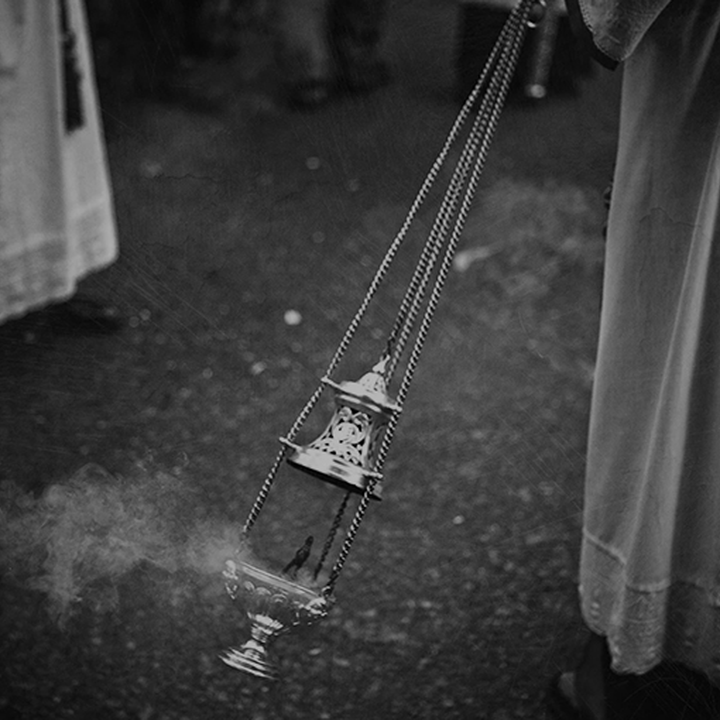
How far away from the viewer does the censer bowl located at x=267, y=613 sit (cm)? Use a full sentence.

The range from the camera to the censer bowl located at x=267, y=613 is 168.6 cm.

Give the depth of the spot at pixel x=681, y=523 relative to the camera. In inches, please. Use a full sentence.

From where the picture was taken, the spot at pixel x=681, y=523 is about 70.7 in away.

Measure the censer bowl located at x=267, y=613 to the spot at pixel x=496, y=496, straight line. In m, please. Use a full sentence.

The Euclidean distance from the censer bowl located at x=267, y=613 to the spot at pixel x=496, y=496 measures 0.788 m.

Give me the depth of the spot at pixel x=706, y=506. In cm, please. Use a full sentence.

Seen from the camera, the spot at pixel x=706, y=506 lies at a depth of 178.1 cm.

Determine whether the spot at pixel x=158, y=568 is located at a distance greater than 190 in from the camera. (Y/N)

N

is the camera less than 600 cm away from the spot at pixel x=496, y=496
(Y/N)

Y

